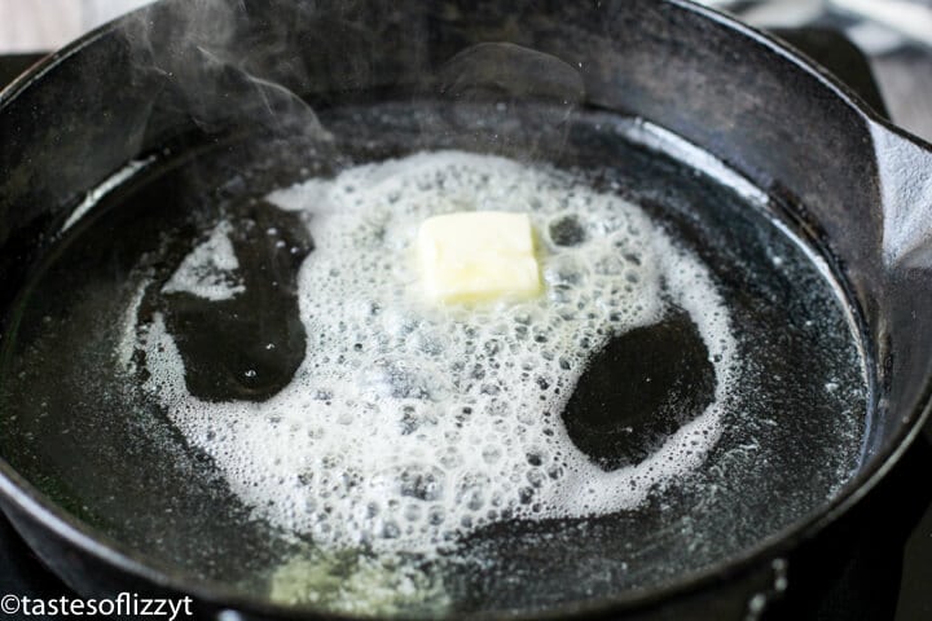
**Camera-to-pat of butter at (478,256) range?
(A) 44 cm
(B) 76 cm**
A

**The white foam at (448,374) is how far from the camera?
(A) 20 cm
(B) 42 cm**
B

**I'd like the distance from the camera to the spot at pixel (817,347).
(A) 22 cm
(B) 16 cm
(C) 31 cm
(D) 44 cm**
D

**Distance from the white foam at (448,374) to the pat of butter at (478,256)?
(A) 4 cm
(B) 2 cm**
A

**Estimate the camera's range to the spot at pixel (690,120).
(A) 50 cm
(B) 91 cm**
A

